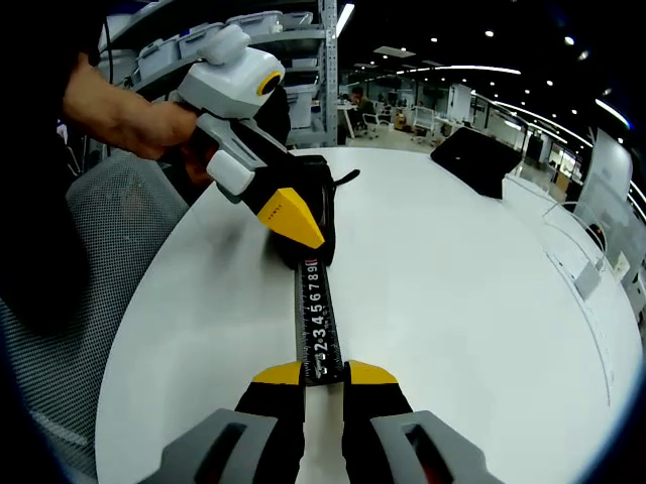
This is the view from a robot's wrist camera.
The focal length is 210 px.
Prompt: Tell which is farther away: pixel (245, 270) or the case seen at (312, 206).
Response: Pixel (245, 270)

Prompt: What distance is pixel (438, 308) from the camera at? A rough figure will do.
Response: 156 millimetres

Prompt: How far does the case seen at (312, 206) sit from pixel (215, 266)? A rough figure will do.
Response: 115 millimetres

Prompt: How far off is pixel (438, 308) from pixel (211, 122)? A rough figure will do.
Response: 230 millimetres

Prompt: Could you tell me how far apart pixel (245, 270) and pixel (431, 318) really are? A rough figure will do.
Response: 166 millimetres

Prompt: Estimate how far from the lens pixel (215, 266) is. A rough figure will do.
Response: 192 millimetres

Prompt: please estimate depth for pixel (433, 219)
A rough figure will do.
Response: 253 millimetres

